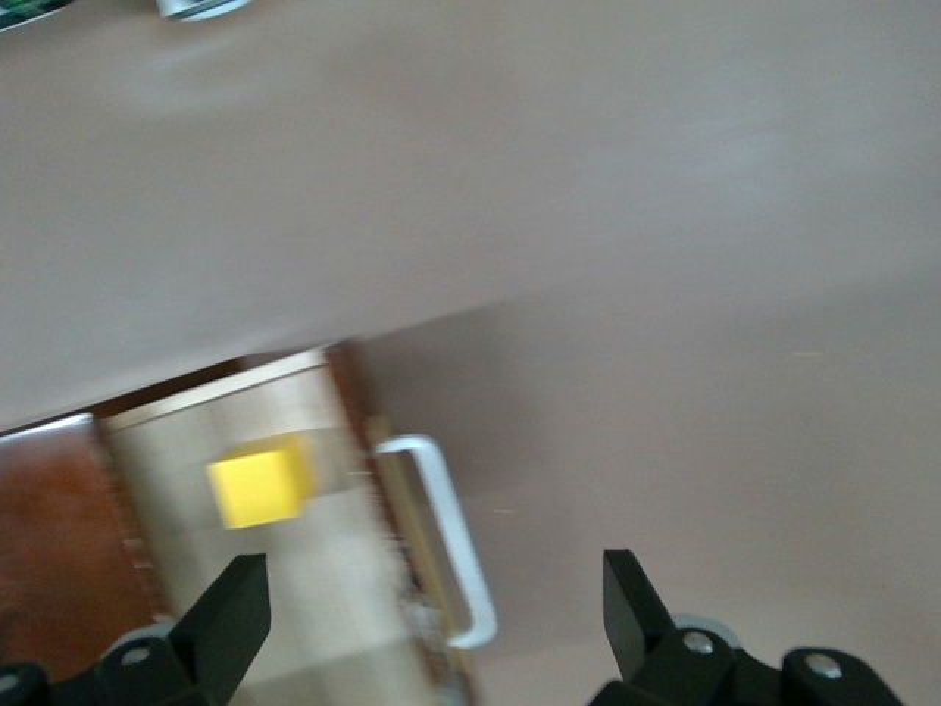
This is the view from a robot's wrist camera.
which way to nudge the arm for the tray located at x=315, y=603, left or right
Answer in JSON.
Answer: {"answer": "left"}
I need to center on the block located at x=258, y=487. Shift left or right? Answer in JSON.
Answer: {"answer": "left"}
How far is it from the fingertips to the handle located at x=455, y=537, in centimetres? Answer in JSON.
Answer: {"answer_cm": 26.9}
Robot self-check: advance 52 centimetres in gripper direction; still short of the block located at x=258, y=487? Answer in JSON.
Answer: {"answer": false}
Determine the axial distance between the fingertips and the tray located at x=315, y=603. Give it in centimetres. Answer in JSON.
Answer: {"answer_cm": 26.2}
